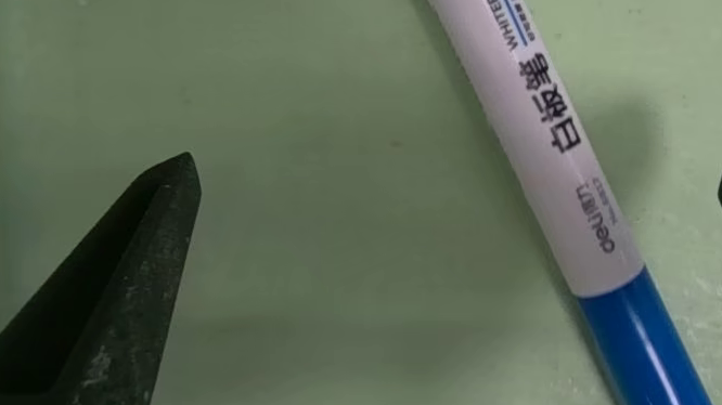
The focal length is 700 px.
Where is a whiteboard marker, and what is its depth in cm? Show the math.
Position in the image: (583, 221)
Edge pixels: (499, 138), (570, 104)
Size in the image = √((570 − 499)² + (138 − 104)²) = 79 px
Real size ≈ 1.5 cm
Depth = focal length × real size / size in the image = 700 × 1.5 / 79 = 13.3 cm
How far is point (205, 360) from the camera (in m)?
0.151
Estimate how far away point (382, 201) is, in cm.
14.8
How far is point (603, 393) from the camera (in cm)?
15.6
